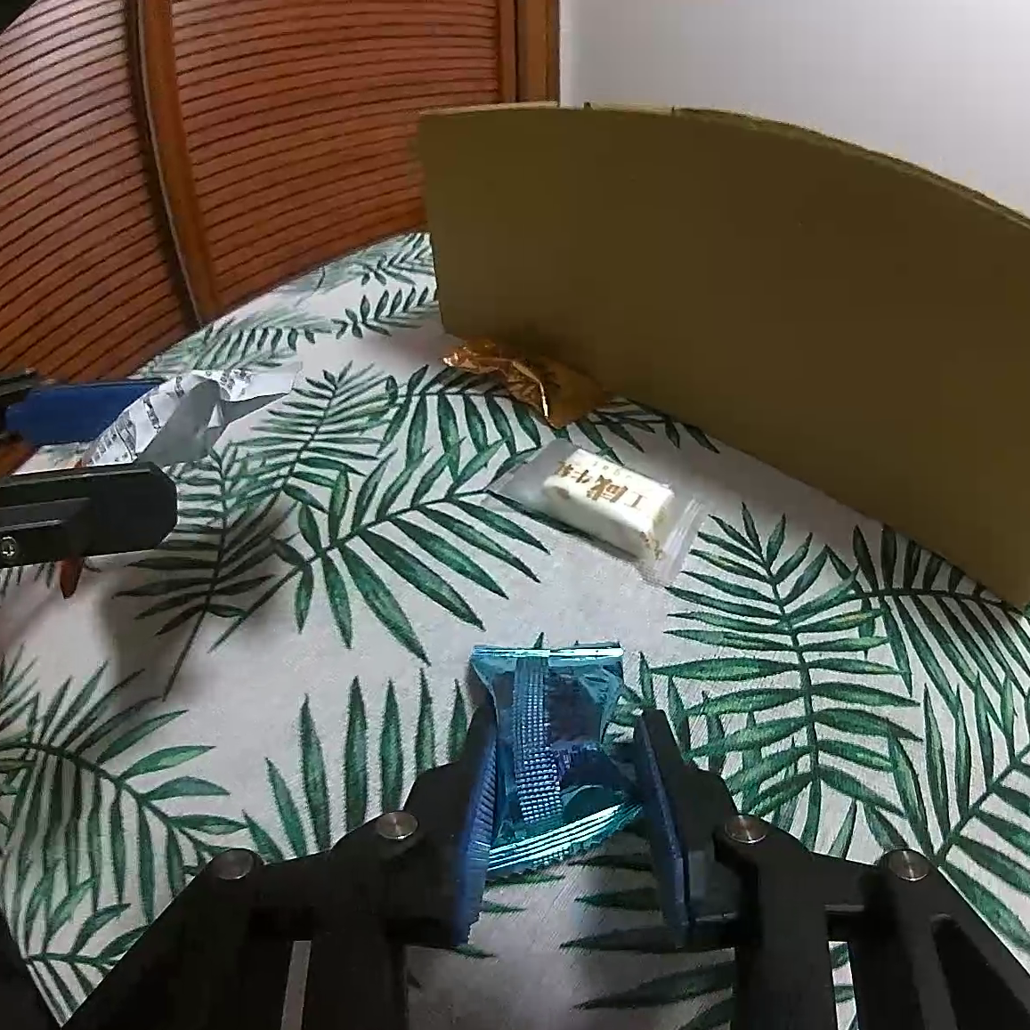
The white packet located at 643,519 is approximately twenty-six millimetres in width.
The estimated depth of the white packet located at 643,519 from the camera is one hundred sixty-three millimetres.
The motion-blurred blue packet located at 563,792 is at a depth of one hundred seven millimetres.
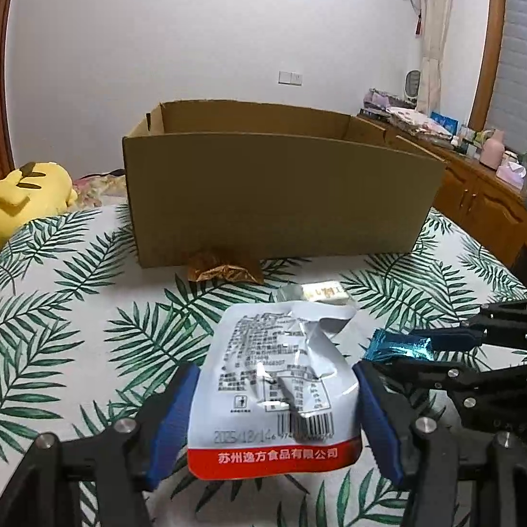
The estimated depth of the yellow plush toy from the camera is six hundred forty-eight millimetres.
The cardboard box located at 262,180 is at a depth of two hundred twenty-seven millimetres.
